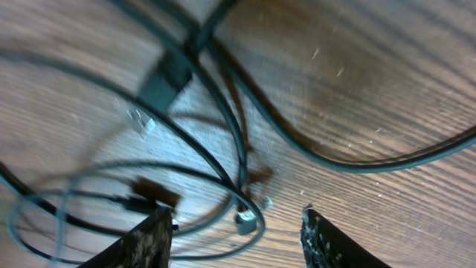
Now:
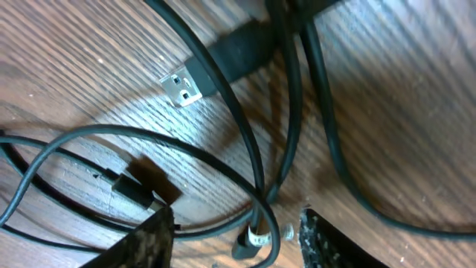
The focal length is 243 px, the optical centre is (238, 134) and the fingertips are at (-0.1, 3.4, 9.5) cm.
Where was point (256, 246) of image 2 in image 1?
[248, 220]
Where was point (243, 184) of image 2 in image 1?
[212, 179]
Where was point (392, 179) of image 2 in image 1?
[336, 134]
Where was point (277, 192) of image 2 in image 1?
[249, 173]
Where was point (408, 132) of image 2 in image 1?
[329, 93]
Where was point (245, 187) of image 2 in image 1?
[215, 181]
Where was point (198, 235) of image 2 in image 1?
[206, 225]
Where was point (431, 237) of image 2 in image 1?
[393, 170]
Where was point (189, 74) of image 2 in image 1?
[137, 107]
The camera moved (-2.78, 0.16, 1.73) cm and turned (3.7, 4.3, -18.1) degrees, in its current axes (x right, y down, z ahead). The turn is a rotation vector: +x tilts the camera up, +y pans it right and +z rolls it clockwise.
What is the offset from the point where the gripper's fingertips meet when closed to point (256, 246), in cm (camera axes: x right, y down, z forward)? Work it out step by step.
Same point in image 1: (248, 220)
Lens distortion: small
Corrected for the turn = (248, 220) rotated by (-3.7, -4.3, 18.1) degrees = (200, 234)
Shift in x = 200 − 256 = -56 px
Pixels from centre = 200 − 238 = -38 px
Depth = (focal length × move right − pixels from centre × move ahead) ÷ shift = (243 × (-2.78) − (-38) × 1.73) ÷ (-56) = (-675.54 − (-65.74)) ÷ (-56) = -609.8 ÷ (-56) = 10.9 cm
Right of the camera = (x − centre x) × depth ÷ focal length = (256 − 238) × 10.9 ÷ 243 = 0.8 cm
Down from the camera = (y − centre y) × depth ÷ focal length = (246 − 134) × 10.9 ÷ 243 = 5.0 cm
From the fingertips = (right, down, depth) − fingertips = (0.8, 5.0, 10.9) − (-0.1, 3.4, 9.5) = (0.9, 1.6, 1.4) cm
Would the fingertips close on that exact spot? no
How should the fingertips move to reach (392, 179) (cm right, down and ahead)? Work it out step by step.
Same point in image 1: (336, 134)
Lens distortion: small
Corrected for the turn = (336, 134) rotated by (-3.7, -4.3, 18.1) degrees = (309, 176)
Shift in x = 309 − 392 = -83 px
Pixels from centre = 309 − 238 = 71 px
Depth = (focal length × move right − pixels from centre × move ahead) ÷ shift = (243 × (-2.78) − 71 × 1.73) ÷ (-83) = (-675.54 − 122.83) ÷ (-83) = -798.37 ÷ (-83) = 9.6 cm
Right of the camera = (x − centre x) × depth ÷ focal length = (392 − 238) × 9.6 ÷ 243 = 6.1 cm
Down from the camera = (y − centre y) × depth ÷ focal length = (179 − 134) × 9.6 ÷ 243 = 1.8 cm
From the fingertips = (right, down, depth) − fingertips = (6.1, 1.8, 9.6) − (-0.1, 3.4, 9.5) = (6.2, -1.6, 0.1) cm
Would the fingertips close on that exact spot? no
